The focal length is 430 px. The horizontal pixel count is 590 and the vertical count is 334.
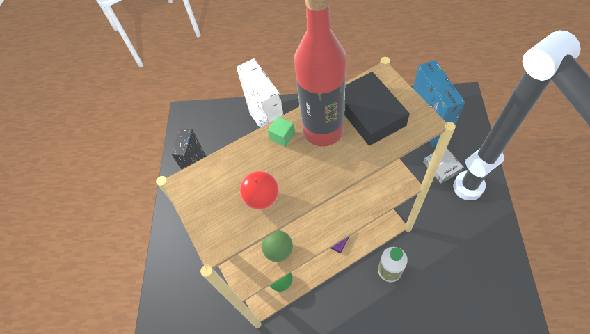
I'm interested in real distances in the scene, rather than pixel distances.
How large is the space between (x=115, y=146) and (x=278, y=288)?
1.486m

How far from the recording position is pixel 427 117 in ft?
2.575

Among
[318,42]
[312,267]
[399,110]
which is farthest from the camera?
[312,267]

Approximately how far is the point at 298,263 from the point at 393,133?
35.4 cm

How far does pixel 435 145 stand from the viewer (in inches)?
52.62

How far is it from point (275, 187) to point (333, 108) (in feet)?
0.514

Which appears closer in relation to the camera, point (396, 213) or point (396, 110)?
point (396, 110)

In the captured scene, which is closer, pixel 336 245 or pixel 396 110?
pixel 396 110

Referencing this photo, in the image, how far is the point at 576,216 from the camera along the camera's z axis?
1.852m

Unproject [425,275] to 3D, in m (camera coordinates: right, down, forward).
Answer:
(0.349, 0.289, 1.153)

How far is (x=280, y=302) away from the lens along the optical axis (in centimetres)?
114.0

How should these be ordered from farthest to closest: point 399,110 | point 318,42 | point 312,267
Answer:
1. point 312,267
2. point 399,110
3. point 318,42

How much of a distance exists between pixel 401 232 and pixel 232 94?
1.413m

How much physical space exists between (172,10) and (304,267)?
2118 mm

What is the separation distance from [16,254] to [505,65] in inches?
101.81

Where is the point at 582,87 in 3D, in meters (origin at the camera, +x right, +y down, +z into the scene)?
(0.488, -0.135, 0.731)

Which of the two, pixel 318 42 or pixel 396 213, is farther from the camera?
pixel 396 213

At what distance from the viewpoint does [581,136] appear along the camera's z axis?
2.036 meters

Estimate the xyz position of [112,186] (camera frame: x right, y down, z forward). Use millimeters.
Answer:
(-896, 94, 2115)

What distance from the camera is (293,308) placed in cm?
113.9

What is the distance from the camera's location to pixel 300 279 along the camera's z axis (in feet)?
3.823

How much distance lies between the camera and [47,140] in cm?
228.3

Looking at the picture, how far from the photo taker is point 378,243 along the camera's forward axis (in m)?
1.196
